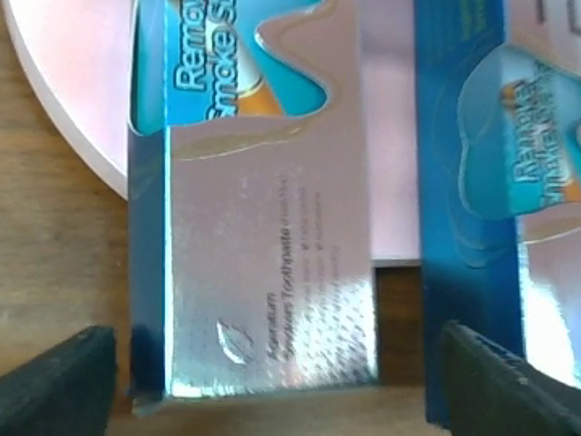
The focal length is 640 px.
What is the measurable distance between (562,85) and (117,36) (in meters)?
0.124

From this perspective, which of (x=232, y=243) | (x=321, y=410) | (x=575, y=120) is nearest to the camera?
(x=232, y=243)

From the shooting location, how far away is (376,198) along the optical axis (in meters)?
0.196

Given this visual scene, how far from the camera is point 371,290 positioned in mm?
140

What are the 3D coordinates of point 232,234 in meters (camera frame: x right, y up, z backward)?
(-0.012, -0.003, -0.131)

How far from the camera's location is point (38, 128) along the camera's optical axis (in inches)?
7.37

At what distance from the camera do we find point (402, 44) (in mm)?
214

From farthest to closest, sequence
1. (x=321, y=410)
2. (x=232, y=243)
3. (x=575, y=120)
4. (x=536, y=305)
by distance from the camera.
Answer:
(x=321, y=410)
(x=575, y=120)
(x=536, y=305)
(x=232, y=243)

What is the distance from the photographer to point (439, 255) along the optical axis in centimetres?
18.9

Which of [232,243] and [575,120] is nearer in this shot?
[232,243]

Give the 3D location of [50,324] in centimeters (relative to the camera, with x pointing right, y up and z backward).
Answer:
(-6.7, -3.0, -17.6)

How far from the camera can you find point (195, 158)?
5.19 inches

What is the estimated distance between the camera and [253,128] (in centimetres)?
13.9

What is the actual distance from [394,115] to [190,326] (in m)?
0.112

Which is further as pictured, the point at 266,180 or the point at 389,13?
the point at 389,13

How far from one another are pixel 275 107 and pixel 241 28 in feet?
0.064

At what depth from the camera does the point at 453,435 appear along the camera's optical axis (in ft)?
0.449

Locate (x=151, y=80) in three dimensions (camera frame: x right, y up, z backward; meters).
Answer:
(-0.030, 0.030, -0.140)

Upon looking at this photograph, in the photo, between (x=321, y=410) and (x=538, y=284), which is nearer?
(x=538, y=284)

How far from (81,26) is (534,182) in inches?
4.98

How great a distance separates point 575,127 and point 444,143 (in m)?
0.036

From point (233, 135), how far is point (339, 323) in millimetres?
46

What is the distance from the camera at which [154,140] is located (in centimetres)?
13.4
